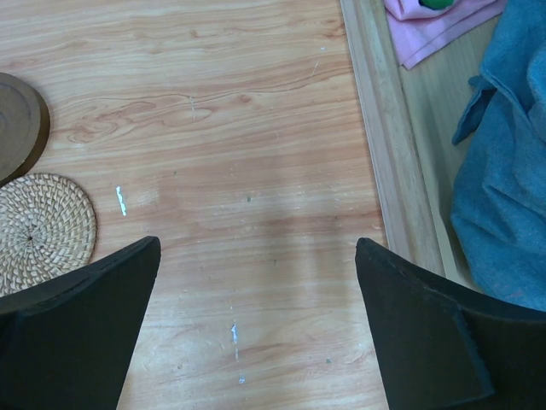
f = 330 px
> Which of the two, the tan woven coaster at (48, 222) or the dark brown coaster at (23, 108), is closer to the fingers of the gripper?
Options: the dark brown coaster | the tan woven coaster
the tan woven coaster
